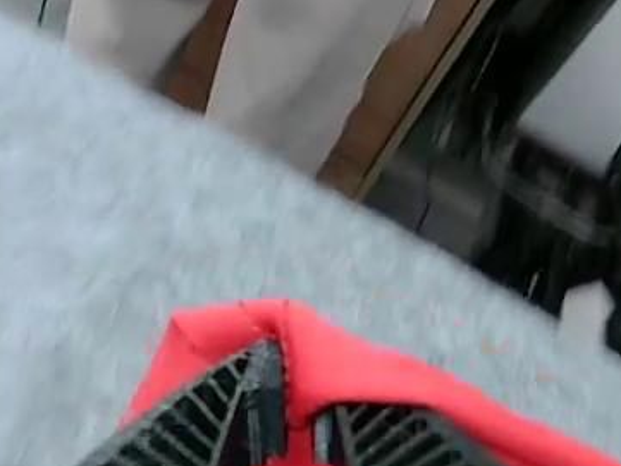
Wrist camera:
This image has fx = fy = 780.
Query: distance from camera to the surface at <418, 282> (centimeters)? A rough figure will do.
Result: Roughly 42 centimetres from the viewpoint.
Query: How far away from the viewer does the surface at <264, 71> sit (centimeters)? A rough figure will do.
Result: 64 centimetres, roughly.
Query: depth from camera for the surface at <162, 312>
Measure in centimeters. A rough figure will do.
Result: 35 centimetres from the camera.
